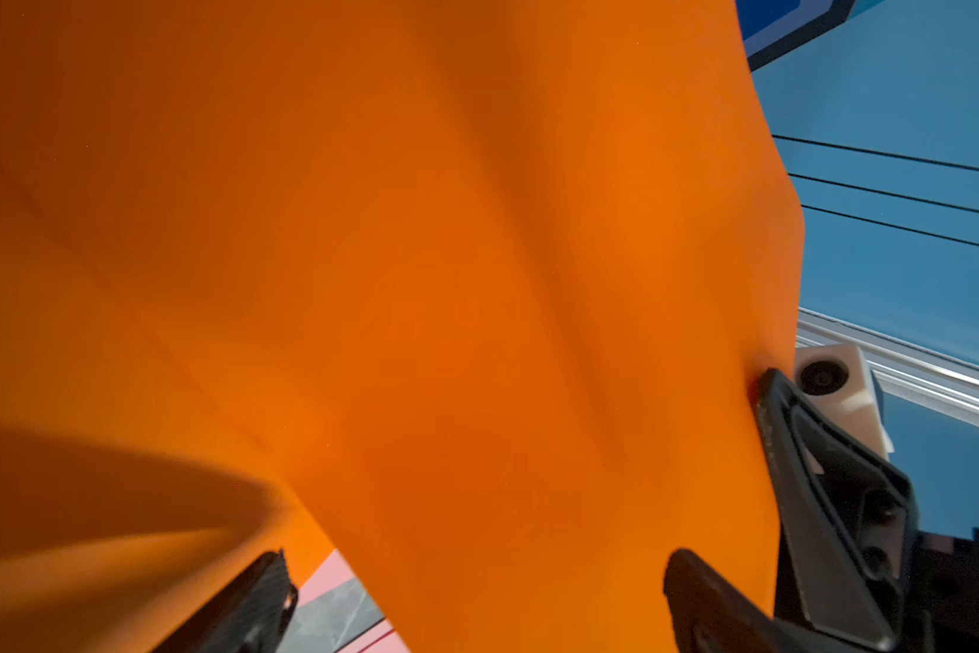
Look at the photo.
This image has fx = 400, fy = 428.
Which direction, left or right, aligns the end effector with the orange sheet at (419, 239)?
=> left
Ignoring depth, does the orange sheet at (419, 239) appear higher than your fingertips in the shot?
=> yes
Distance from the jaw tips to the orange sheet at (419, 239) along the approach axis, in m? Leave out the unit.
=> 0.03
